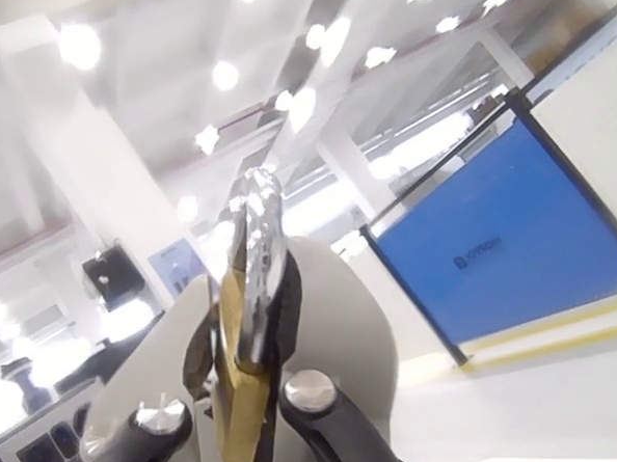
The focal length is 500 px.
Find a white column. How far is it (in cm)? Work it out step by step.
Pixel: (97, 167)
Opposite edges: (14, 51), (154, 253)
Size in pixels = sqrt((154 - 14)^2 + (253 - 51)^2) = 246 px
Real size: about 153.3 cm
Depth = focal length * real size / size in pixels = 500 * 153.3 / 246 = 311.6 cm
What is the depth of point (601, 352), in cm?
216.3
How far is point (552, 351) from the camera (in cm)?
257.5
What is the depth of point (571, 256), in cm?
244.1
